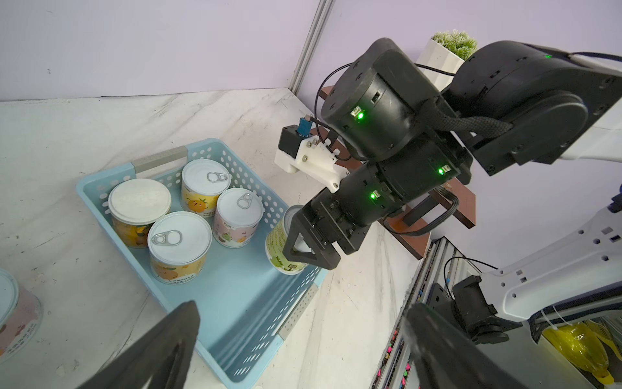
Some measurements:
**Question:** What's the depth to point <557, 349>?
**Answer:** 58.7 cm

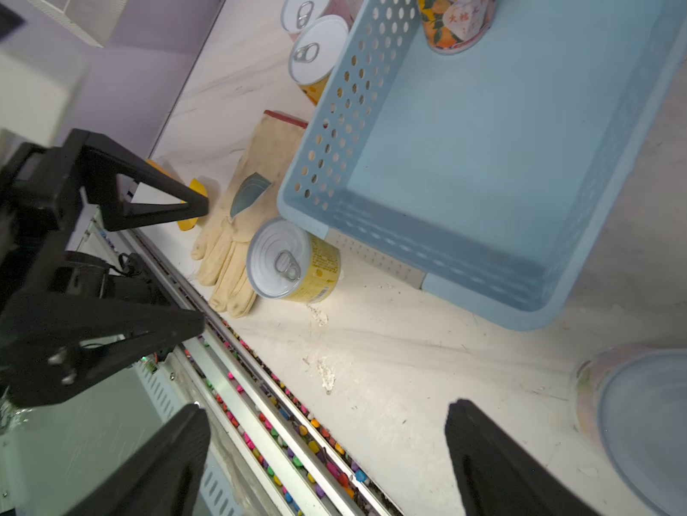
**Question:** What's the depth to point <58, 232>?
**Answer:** 15.4 cm

